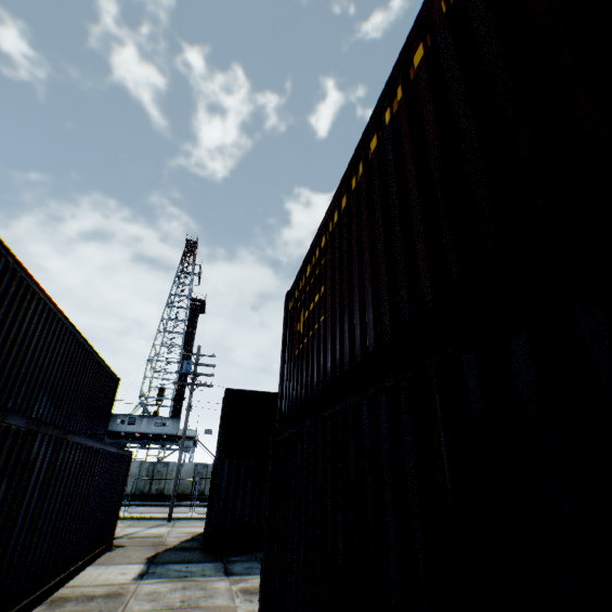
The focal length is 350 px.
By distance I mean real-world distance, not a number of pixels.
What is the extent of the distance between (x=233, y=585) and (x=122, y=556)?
4.77 m

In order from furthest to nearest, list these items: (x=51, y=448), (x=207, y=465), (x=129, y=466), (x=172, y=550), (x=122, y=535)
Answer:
1. (x=207, y=465)
2. (x=122, y=535)
3. (x=129, y=466)
4. (x=172, y=550)
5. (x=51, y=448)

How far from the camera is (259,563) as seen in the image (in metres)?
9.74

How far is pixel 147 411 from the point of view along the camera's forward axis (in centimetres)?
4288

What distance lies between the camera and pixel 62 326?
30.3 feet

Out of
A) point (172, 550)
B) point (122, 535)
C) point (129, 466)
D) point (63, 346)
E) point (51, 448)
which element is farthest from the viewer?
point (122, 535)

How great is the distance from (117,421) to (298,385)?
126 feet

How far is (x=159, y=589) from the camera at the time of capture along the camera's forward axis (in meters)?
7.32

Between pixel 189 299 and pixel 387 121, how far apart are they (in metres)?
49.6

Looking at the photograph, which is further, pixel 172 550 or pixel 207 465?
pixel 207 465

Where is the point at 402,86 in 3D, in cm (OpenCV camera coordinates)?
(90, -204, 329)

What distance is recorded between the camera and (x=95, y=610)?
6140mm

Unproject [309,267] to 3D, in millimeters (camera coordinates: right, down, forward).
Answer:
(61, -668, 6096)

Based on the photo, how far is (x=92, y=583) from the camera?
7.67 meters

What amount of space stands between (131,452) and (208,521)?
3.78 m

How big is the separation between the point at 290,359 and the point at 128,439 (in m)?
43.1

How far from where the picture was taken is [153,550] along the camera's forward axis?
11113 mm

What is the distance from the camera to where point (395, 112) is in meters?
3.40

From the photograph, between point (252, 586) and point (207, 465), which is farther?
point (207, 465)

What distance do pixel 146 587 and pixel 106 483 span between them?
137 inches

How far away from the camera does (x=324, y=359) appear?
441cm

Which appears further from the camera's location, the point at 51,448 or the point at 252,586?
the point at 252,586

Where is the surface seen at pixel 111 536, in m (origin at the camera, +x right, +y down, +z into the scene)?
(-6.42, 7.62, 11.27)
